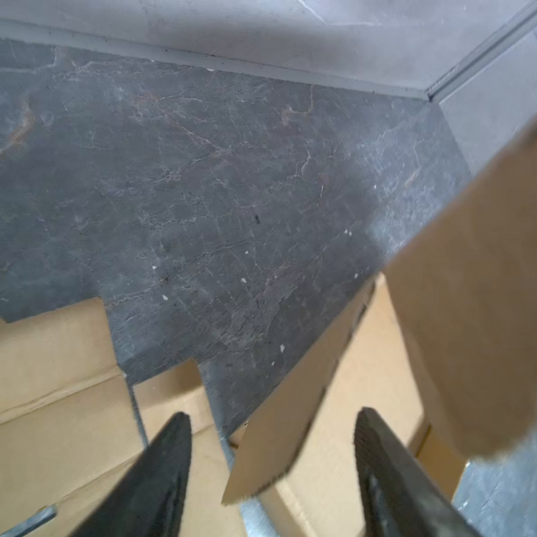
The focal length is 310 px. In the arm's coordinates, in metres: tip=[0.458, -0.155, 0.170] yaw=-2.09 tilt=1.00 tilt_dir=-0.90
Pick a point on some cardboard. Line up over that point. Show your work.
Cardboard: at (173, 391)
Where the gripper would land: (162, 420)
Error right in the picture ≈ 0.001 m
Error up in the picture ≈ 0.018 m
Picture right, in the arm's axes = (cos(yaw), sin(yaw)) = (cos(-2.09), sin(-2.09)) = (-0.496, -0.868)
Picture up, in the arm's axes = (-sin(yaw), cos(yaw)) = (0.868, -0.496)
Move = error right × picture right + error up × picture up = 0.001 × (-0.496, -0.868) + 0.018 × (0.868, -0.496) = (0.015, -0.010) m
Target = tip + move = (0.458, -0.155) + (0.015, -0.010) = (0.473, -0.165) m
Distance to move = √(0.015² + (-0.010)²) = 0.018 m
Lined up already (within 0.02 m)? 0.018 < 0.02, so yes
